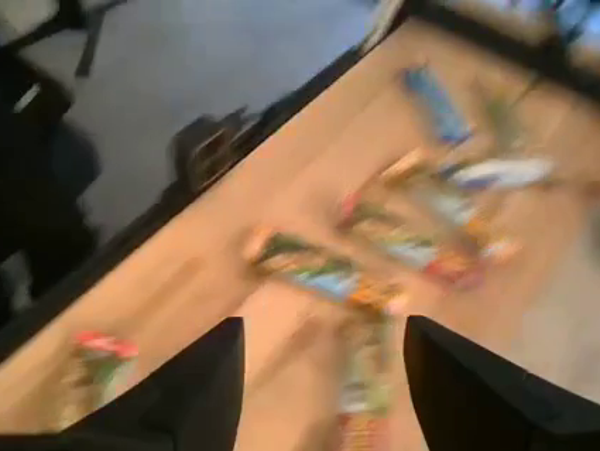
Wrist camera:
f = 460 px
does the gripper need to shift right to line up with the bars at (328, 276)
yep

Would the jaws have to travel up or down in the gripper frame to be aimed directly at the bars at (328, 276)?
down

